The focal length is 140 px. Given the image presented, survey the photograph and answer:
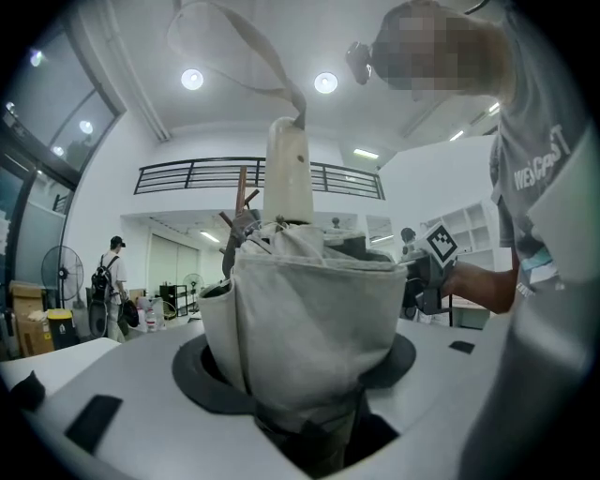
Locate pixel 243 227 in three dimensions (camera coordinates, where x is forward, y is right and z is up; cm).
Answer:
(43.6, -17.2, 4.0)

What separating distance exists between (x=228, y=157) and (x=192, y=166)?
82.2 centimetres

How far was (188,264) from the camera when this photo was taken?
4.68 metres

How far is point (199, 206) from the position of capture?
2194mm

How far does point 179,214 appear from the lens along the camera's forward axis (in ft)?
7.42

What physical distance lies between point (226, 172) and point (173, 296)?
3.81 metres

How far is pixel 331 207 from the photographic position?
2.67 metres

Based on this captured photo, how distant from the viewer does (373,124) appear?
110.55 inches

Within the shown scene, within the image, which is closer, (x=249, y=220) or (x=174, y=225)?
(x=249, y=220)

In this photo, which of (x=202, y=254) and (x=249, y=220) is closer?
(x=249, y=220)

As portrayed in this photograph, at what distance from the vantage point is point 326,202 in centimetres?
268.1

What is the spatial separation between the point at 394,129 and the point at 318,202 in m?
3.27

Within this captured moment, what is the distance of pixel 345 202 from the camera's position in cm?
276.3

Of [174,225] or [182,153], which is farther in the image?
[174,225]

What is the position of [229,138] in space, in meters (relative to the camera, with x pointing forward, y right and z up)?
(2.809, -1.648, 2.477)

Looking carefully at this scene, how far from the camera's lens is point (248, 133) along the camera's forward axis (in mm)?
2932

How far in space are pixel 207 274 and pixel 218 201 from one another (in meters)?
4.48
